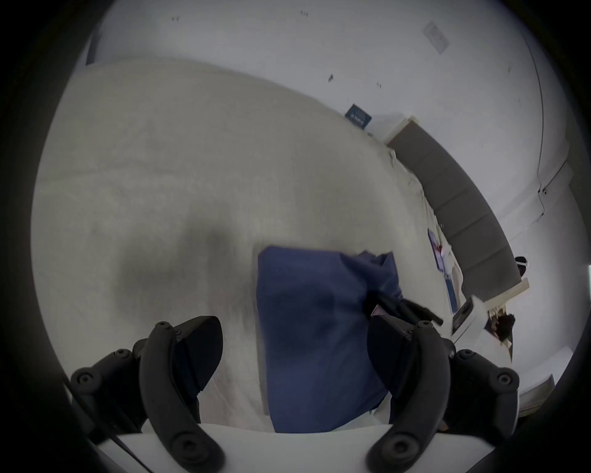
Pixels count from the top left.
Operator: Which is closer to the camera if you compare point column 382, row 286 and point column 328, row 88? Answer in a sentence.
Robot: Of point column 382, row 286 and point column 328, row 88, the camera is closer to point column 382, row 286.
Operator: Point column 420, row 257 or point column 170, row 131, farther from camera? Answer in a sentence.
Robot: For point column 420, row 257 versus point column 170, row 131, the deeper object is point column 420, row 257.
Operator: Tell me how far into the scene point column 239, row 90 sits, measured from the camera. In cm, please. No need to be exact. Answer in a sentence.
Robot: Measured from the camera, point column 239, row 90 is 37 centimeters away.
